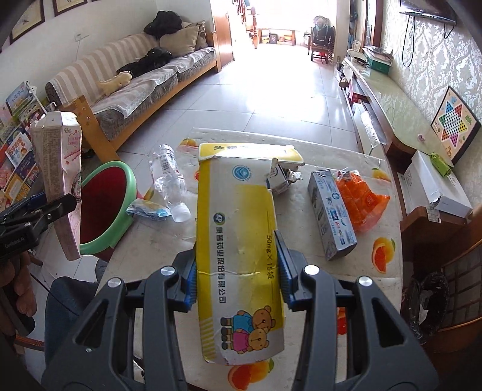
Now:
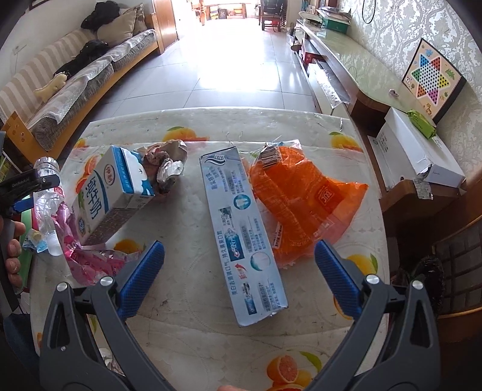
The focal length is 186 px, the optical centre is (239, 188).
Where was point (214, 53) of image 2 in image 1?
[269, 80]
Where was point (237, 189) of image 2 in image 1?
[333, 190]
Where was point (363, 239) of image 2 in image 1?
[387, 230]
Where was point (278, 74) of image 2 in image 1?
[326, 108]
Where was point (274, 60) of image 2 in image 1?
[323, 94]
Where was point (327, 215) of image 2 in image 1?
[369, 211]
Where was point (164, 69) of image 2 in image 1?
[220, 88]
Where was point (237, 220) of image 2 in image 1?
[334, 203]
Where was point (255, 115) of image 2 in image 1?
[329, 151]
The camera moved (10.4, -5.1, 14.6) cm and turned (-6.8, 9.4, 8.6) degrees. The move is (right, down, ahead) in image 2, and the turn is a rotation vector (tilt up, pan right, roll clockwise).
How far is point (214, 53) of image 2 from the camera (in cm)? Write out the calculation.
In image 1: (269, 80)
Lens distortion: too large to triangulate
Depth: about 149.0 cm
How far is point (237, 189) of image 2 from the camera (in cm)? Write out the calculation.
In image 1: (333, 190)
Lens distortion: too large to triangulate
Depth: about 14.9 cm
